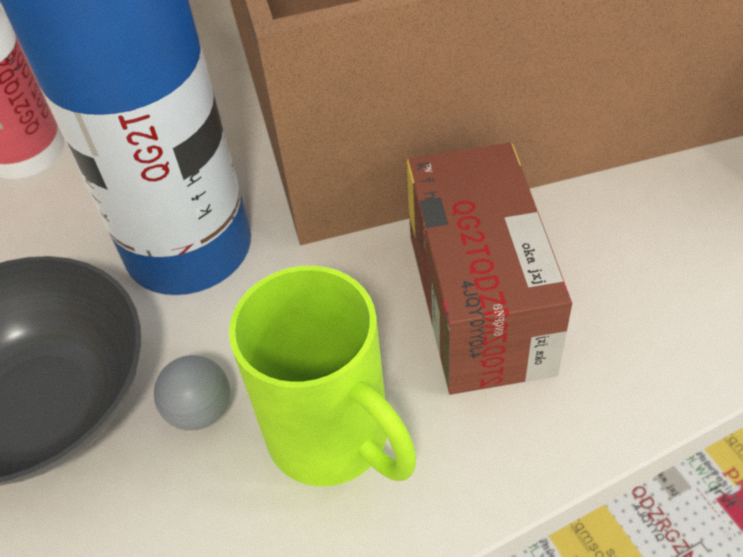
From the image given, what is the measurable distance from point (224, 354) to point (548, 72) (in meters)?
0.261

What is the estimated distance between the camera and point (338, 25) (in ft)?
1.503

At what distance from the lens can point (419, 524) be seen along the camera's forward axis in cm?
46.0

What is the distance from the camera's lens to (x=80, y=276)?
0.529 meters

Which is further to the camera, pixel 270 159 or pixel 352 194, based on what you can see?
pixel 270 159

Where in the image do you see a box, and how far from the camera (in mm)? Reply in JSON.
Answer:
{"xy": [486, 269], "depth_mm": 467}

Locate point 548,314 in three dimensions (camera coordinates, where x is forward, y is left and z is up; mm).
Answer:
(455, -93, -19)

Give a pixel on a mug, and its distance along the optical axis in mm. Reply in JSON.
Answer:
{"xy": [314, 344], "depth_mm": 487}

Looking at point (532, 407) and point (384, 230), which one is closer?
point (532, 407)

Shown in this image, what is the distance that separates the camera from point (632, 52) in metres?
0.528

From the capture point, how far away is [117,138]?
1.494ft

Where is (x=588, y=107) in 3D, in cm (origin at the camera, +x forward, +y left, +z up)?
(55.5, -13.9, 10.9)

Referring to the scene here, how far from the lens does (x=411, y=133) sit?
1.743 ft

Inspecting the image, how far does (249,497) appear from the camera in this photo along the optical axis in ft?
1.559

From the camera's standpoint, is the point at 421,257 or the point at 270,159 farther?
the point at 270,159

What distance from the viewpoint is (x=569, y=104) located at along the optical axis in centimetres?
54.8

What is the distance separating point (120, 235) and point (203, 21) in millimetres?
293

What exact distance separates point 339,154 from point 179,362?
157 millimetres

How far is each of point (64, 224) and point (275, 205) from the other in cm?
14.9
